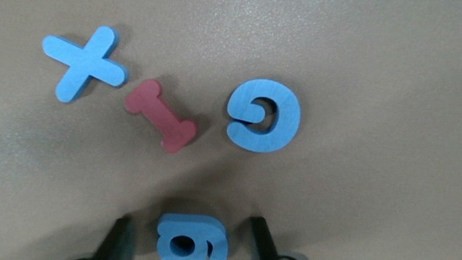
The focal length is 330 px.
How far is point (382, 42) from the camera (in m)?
0.137
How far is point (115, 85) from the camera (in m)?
0.136
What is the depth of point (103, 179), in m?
0.148
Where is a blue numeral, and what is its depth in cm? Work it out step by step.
Position in the image: (192, 241)
Edges: (157, 241), (227, 242)
Size in pixels = sqrt((227 - 157)**2 + (242 - 241)**2) = 70 px
Physical size ~ 3.2 cm
Depth = focal length * physical size / size in pixels = 330 * 3.2 / 70 = 15.1 cm
